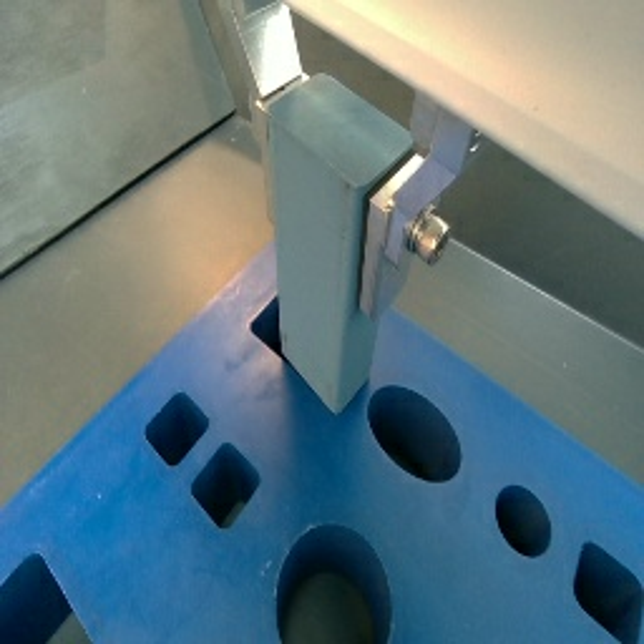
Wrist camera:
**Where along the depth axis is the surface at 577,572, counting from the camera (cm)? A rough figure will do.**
17 cm

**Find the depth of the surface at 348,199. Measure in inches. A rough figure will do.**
4 in

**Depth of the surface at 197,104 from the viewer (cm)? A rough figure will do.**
40 cm

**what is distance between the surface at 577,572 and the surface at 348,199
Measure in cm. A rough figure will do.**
16 cm

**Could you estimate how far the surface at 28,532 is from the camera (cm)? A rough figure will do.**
16 cm

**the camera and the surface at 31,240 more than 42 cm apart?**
no

